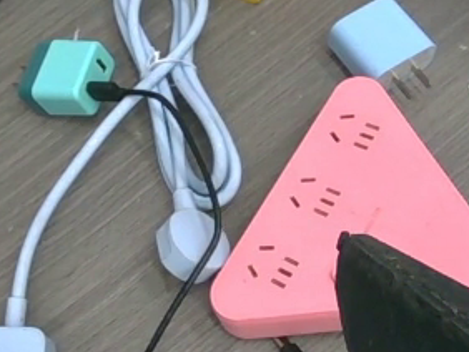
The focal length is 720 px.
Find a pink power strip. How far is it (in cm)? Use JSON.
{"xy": [361, 185], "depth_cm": 35.3}
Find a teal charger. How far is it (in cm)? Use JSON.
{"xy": [74, 62], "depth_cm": 41.5}
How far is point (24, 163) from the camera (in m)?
0.430
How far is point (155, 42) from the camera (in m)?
0.449
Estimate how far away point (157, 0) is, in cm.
46.3
